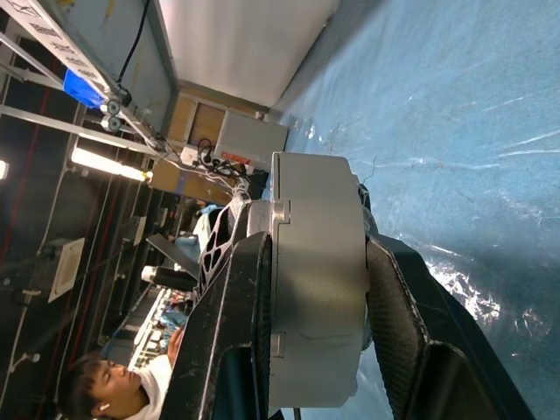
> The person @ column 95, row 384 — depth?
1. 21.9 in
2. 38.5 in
2
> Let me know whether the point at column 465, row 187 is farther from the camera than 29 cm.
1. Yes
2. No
2
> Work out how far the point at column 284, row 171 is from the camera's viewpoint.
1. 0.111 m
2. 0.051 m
1
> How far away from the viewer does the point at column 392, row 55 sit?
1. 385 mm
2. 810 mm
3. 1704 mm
1
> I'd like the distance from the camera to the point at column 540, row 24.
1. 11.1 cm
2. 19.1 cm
2
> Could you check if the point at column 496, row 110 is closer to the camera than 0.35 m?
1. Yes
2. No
1
